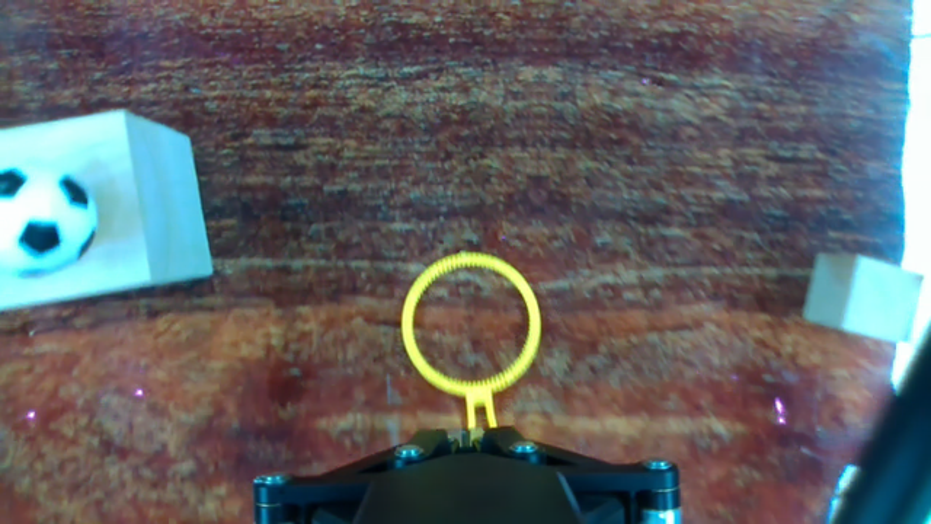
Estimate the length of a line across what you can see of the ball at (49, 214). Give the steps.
Actual span ≈ 3.0 cm
Endpoints: (49, 171), (49, 271)
Span in pixels = 271 - 171 = 100 px
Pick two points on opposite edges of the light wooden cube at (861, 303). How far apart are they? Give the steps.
Actual span ≈ 2.9 cm
Endpoints: (855, 332), (871, 259)
Span in pixels = √((871 - 855)² + (332 - 259)²) = 75 px
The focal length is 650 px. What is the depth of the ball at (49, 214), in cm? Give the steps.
Depth = focal length · actual span / span in pixels = 650 · 3.0 / 100 = 19.5 cm
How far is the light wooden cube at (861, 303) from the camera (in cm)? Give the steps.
Depth = focal length · actual span / span in pixels = 650 · 2.9 / 75 = 25.1 cm
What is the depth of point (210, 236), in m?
0.28
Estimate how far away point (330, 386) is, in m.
0.29
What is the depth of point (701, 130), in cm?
28.8
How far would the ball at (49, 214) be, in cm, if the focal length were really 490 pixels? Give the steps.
Depth = focal length · actual span / span in pixels = 490 · 3.0 / 100 = 14.7 cm
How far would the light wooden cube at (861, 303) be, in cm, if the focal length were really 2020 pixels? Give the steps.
Depth = focal length · actual span / span in pixels = 2020 · 2.9 / 75 = 78.1 cm
